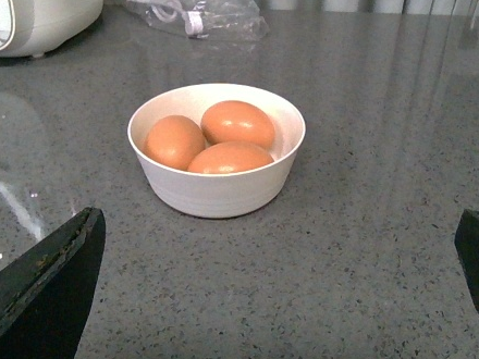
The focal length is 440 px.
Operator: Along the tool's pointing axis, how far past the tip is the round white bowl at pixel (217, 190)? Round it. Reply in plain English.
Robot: The remaining forward travel before the fingers are even with the round white bowl at pixel (217, 190) is 13 centimetres.
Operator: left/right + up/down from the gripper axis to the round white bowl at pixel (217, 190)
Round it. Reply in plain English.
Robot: Aligning the claw with the round white bowl at pixel (217, 190) in the tool frame takes 2 centimetres left and 9 centimetres down.
